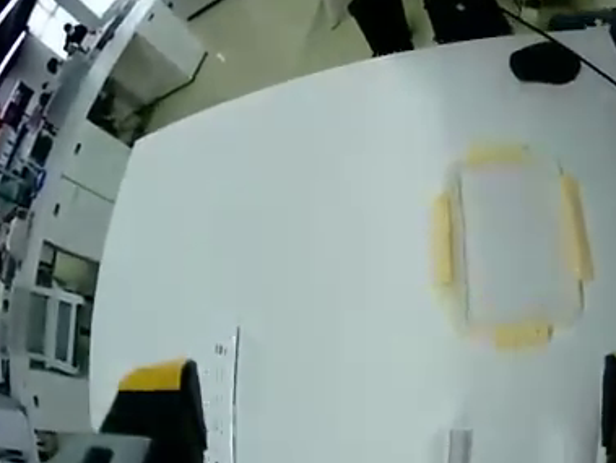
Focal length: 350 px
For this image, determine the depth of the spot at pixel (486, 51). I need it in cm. 39.7
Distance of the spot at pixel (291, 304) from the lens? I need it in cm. 44.7
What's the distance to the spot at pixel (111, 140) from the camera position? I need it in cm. 199.8
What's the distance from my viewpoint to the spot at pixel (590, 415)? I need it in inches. 8.4
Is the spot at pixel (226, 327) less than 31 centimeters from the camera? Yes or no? No.
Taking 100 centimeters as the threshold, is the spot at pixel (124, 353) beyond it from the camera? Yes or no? No.
